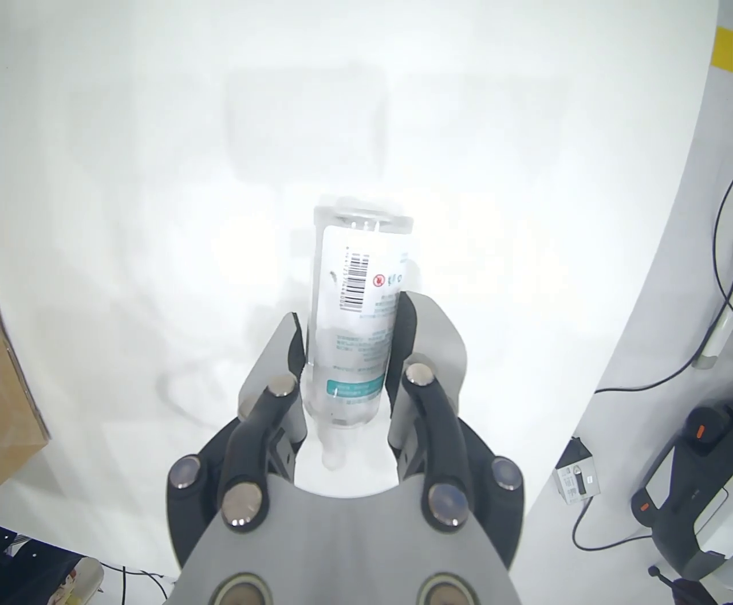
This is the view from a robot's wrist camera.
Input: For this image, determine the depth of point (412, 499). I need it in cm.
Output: The distance from the camera to point (412, 499) is 6.4 centimetres.
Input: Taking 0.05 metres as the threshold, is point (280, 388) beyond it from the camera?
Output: Yes.
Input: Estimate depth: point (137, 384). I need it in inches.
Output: The z-distance from the camera to point (137, 384) is 6.8 inches.
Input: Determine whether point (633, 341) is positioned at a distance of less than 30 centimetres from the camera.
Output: No.
